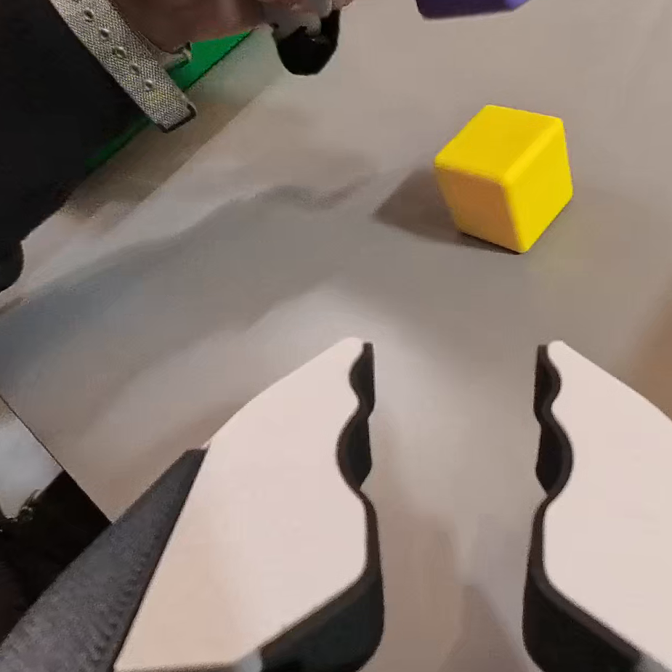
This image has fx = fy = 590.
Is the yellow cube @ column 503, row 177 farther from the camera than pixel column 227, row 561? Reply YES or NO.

YES

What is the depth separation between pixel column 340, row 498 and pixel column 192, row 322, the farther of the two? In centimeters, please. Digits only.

23.7

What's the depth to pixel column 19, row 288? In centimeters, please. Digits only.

41.8

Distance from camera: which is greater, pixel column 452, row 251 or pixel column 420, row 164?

pixel column 420, row 164

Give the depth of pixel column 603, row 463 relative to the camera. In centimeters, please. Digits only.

8.4

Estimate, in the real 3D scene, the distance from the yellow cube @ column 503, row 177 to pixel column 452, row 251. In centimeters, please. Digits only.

5.4

